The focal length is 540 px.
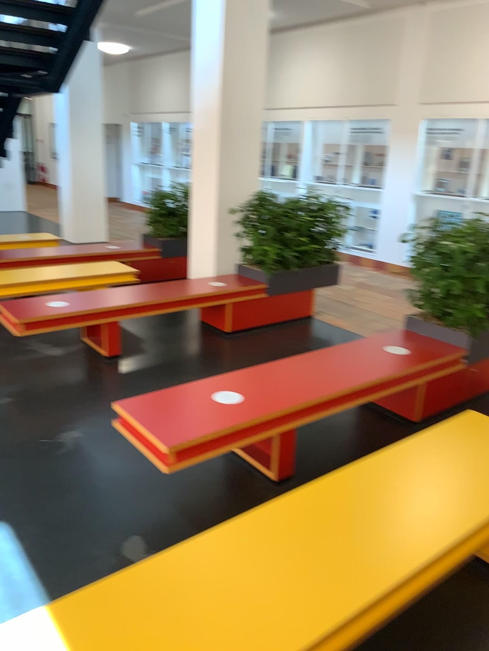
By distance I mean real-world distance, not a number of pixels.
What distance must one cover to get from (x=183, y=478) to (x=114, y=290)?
227cm

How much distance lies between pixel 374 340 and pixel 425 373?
45 centimetres

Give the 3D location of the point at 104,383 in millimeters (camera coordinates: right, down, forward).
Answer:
(-983, 465, 3830)

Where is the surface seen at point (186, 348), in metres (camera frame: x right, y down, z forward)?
(-0.47, 0.25, 4.44)

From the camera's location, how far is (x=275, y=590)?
1.51 m

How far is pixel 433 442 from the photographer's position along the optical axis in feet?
7.64

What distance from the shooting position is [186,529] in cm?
235

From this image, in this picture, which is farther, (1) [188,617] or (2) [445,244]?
(2) [445,244]

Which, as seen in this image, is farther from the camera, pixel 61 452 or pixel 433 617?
pixel 61 452

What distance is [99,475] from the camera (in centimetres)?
274

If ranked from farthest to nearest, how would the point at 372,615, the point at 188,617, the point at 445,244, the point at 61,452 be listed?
the point at 445,244 > the point at 61,452 > the point at 372,615 > the point at 188,617

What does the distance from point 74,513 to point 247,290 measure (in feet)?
9.20

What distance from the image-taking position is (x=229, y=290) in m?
4.82

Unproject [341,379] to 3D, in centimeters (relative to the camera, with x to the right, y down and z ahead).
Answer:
(54, 33, 298)

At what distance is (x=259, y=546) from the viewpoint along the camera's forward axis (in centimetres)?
167

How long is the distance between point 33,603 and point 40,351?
2670 mm

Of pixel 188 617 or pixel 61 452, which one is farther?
pixel 61 452

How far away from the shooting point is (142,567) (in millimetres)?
1561

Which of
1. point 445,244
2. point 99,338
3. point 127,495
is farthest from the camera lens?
point 99,338

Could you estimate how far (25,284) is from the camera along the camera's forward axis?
4.78 meters

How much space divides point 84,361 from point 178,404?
1.85 metres

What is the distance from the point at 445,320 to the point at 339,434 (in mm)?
1135

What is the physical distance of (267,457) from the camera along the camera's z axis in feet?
9.31
